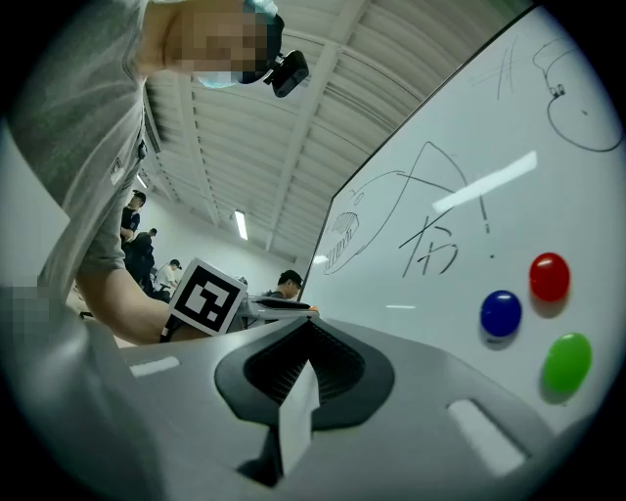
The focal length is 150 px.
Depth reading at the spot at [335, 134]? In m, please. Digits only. 1.33
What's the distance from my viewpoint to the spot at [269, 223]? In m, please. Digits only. 3.17
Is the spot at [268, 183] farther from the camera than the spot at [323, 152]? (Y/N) Y
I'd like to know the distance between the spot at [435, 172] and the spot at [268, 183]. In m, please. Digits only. 2.41
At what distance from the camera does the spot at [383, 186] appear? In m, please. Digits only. 0.27
